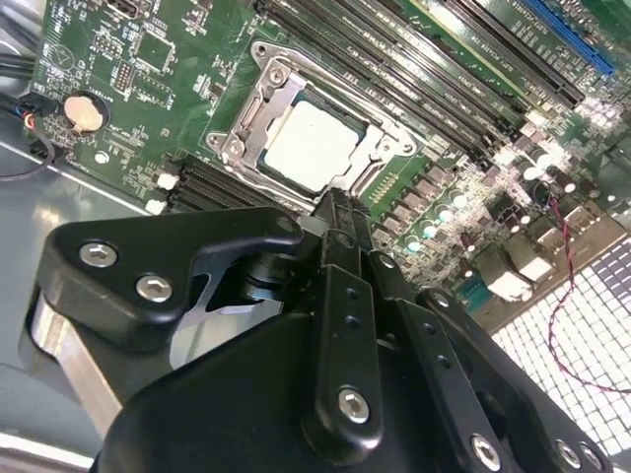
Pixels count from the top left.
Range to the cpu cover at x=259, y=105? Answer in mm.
204 mm
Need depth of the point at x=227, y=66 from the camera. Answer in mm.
198 mm
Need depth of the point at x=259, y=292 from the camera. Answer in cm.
10.7 cm
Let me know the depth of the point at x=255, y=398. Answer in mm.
63 mm
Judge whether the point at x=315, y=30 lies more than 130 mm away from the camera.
yep
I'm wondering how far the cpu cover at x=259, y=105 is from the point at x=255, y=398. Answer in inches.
6.7 in
